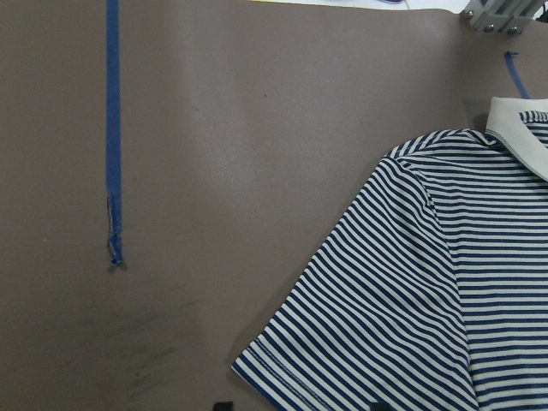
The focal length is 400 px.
distance camera the point at <535, 131>
(in millimeters)
376

Hey, which is nearer the camera, the point at <510, 193> or the point at <141, 199>?
point at <141, 199>

what depth is the point at <333, 298> at
(in millimeters)
268

